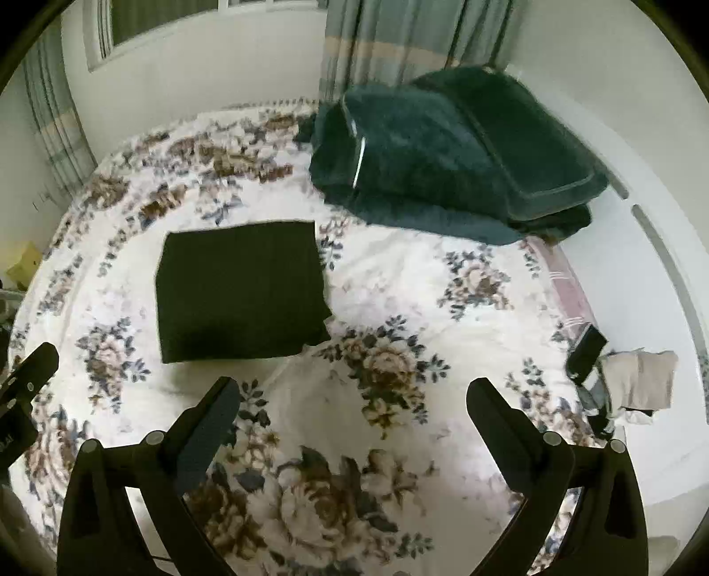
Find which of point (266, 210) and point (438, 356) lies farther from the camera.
Point (266, 210).
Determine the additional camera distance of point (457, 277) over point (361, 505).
8 in.
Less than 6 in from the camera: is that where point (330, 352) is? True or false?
False.
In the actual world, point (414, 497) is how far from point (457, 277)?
15 in.
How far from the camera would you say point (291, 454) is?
13 in.
